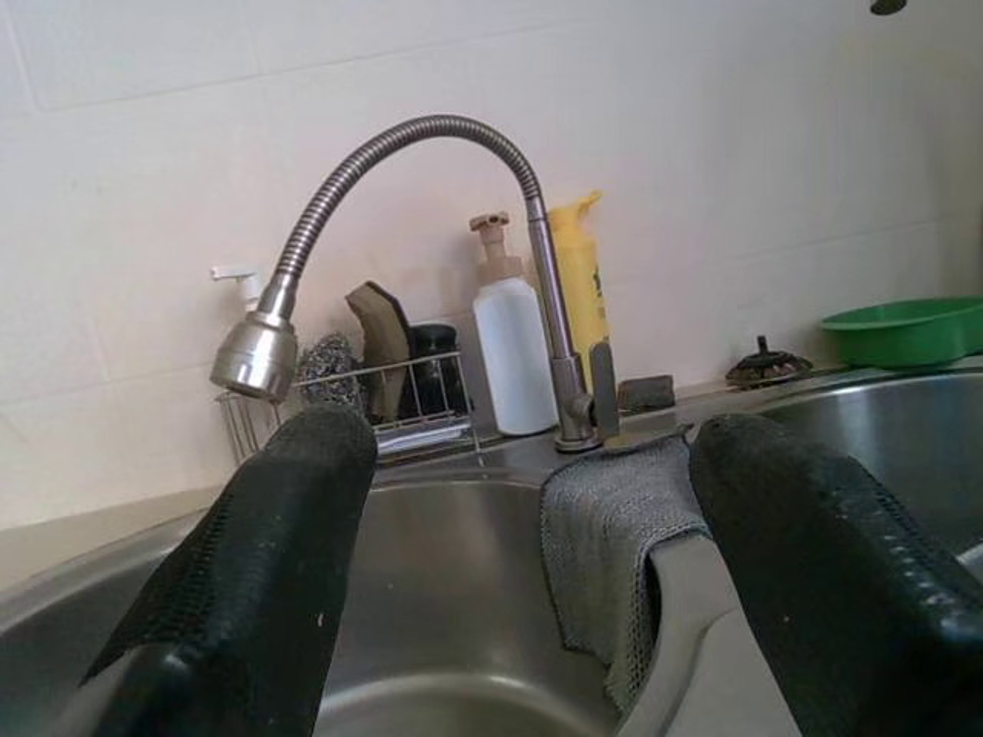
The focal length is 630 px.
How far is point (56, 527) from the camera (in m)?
0.557
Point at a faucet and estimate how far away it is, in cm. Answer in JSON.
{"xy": [257, 352], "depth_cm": 32.9}
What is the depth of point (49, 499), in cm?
58.1
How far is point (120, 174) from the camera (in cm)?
55.9
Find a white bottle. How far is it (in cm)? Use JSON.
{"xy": [507, 303], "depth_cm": 54.1}
